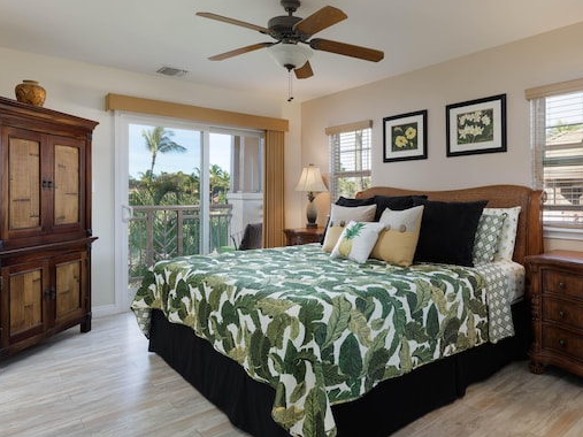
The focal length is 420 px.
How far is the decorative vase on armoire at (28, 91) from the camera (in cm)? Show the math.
Edge pixels: (14, 93), (46, 93)
Actual size ~ 24.3 cm
Size in pixels = 46 - 14 = 32 px
Depth = focal length * actual size / size in pixels = 420 * 24.3 / 32 = 318.9 cm
